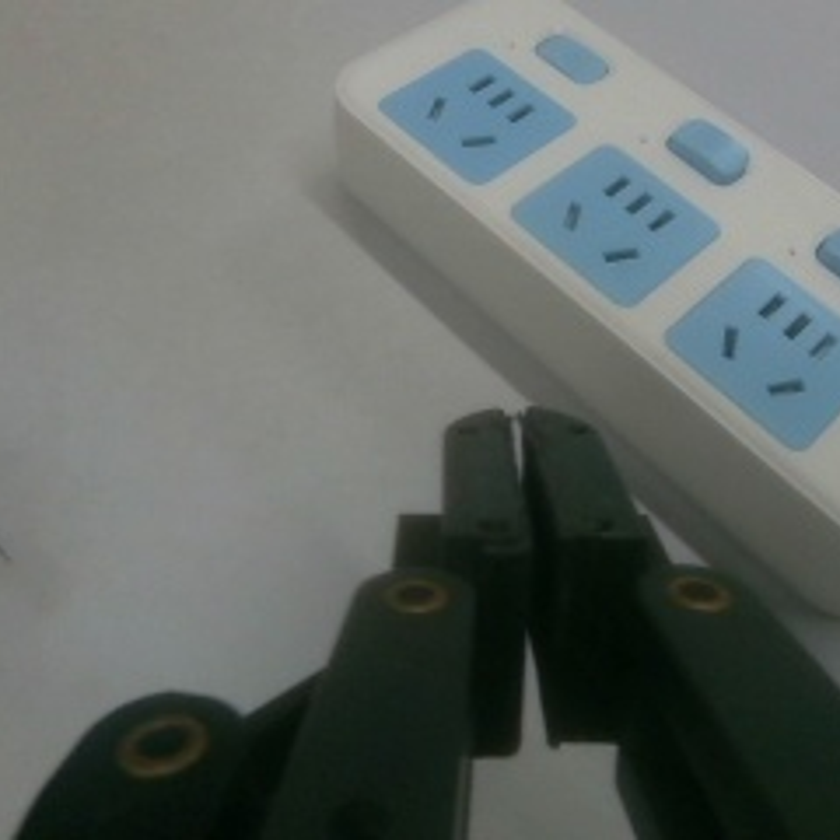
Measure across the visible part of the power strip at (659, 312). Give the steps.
Real span ≈ 7.4 cm
Edges: (589, 405), (780, 155)
Span in pixels = sqrt((780 - 589)^2 + (405 - 155)^2) = 315 px
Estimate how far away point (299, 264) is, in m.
0.187
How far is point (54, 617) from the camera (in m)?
0.145
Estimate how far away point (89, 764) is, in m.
0.053
